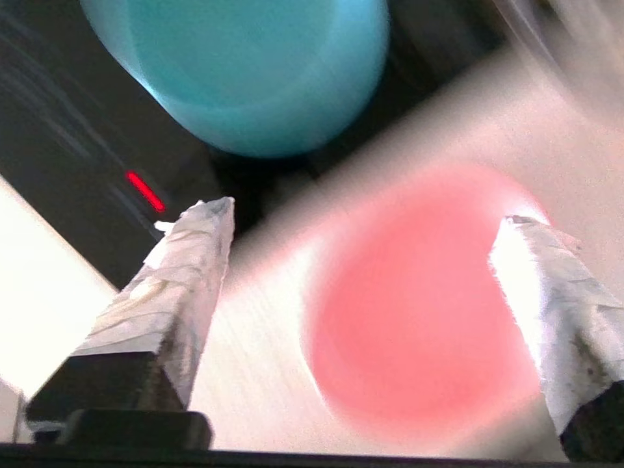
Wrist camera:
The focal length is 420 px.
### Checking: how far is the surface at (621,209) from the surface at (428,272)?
0.168 m.

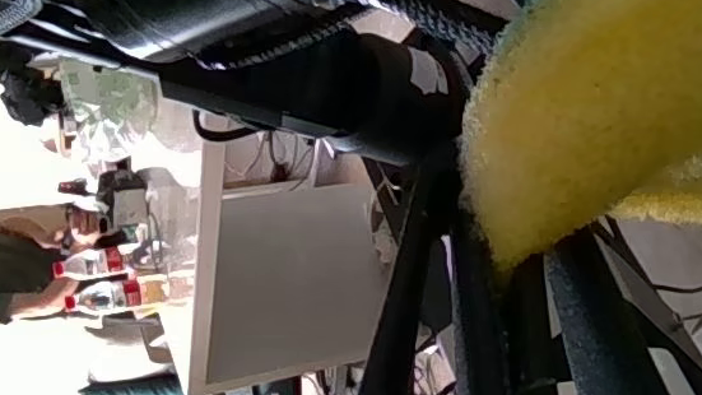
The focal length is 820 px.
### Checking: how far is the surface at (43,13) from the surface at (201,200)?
1.236 m.

